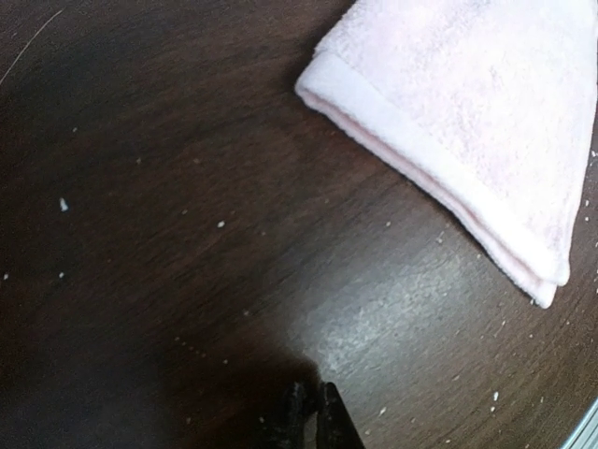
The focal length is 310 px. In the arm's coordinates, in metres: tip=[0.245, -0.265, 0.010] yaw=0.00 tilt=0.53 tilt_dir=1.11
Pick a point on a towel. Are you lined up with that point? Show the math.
Towel: at (470, 94)
Going straight down, the gripper lands at: (307, 392)
Error right in the picture ≈ 0.068 m
Error up in the picture ≈ 0.112 m
Picture right, in the arm's axes = (cos(yaw), sin(yaw)) = (cos(0.00), sin(0.00)) = (1.000, 0.000)
Picture up, in the arm's axes = (-sin(yaw), cos(yaw)) = (0.000, 1.000)
Move = error right * picture right + error up * picture up = 0.068 * (1.000, 0.000) + 0.112 * (0.000, 1.000) = (0.068, 0.112) m
Goal = tip + move = (0.245, -0.265) + (0.068, 0.112) = (0.313, -0.153) m
Length of the move = sqrt(0.068^2 + 0.112^2) = 0.131 m
Lined up (within 0.02 m)? 0.131 >= 0.02, so no
